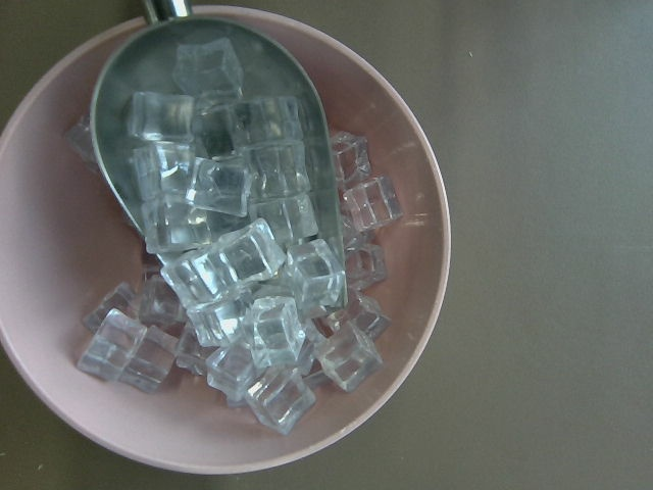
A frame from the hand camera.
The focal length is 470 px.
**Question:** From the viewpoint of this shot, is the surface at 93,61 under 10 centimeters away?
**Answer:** No.

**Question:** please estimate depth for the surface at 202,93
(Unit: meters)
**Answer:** About 0.209 meters.

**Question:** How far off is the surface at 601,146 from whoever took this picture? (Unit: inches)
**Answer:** About 12.5 inches.

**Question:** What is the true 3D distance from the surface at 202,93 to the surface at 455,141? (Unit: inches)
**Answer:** About 6.8 inches.

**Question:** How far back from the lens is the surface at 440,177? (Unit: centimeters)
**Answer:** About 21.0 centimeters.

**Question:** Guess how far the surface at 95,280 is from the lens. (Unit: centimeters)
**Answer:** About 25.5 centimeters.

